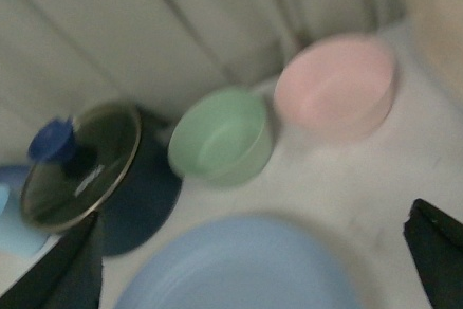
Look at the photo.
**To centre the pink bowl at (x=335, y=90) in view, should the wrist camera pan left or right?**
right

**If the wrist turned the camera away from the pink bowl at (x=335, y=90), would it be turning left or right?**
left

